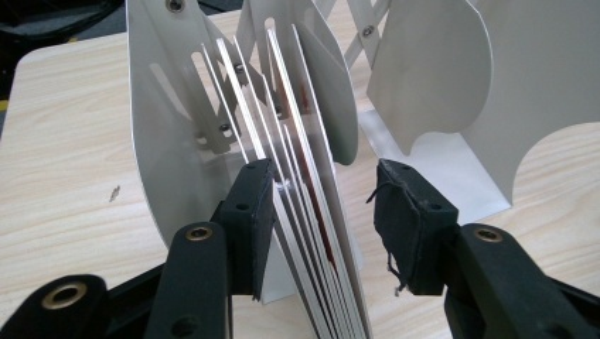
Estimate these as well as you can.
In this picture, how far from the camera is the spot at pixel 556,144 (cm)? 28.6 centimetres.
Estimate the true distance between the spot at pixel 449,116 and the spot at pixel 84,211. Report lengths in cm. 30.0 centimetres.
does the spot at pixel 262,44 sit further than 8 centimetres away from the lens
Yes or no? Yes.
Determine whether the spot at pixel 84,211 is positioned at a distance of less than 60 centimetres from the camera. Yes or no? Yes.
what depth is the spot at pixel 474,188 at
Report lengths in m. 0.267 metres.
